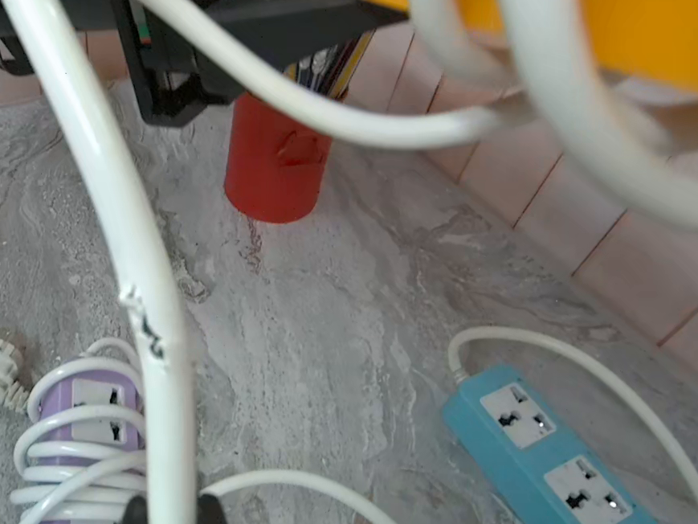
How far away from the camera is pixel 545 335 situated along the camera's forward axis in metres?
0.50

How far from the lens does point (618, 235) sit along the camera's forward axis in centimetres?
55.8

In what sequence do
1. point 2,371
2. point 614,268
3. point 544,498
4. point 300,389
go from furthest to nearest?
point 614,268 → point 300,389 → point 544,498 → point 2,371

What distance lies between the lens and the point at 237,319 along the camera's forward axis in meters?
0.42

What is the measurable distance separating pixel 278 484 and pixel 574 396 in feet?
0.76

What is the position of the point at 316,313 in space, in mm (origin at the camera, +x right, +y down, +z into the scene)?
(-30, 38, 450)

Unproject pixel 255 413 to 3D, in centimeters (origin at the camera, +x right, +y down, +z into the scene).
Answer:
(-6.7, 9.8, 38.0)

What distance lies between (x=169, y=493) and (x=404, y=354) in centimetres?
37.8

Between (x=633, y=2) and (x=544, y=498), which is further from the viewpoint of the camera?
(x=544, y=498)

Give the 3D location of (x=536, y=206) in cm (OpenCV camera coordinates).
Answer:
(16.8, -5.2, 59.8)

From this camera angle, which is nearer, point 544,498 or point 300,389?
point 544,498

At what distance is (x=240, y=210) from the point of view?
50.3 centimetres

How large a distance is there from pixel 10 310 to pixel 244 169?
0.23 metres

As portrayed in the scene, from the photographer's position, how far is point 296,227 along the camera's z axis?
50.9 centimetres

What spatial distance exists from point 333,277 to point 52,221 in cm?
25.5

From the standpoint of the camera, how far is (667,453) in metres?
0.46

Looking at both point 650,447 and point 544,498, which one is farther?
point 650,447

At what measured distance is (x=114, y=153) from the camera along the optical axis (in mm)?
67

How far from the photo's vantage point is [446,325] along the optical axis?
47.9 cm

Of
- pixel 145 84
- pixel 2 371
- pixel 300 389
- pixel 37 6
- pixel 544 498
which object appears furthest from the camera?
pixel 300 389

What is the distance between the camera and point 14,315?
36.7cm

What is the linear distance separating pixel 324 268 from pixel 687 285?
0.927 feet

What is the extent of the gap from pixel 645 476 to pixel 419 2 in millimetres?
425
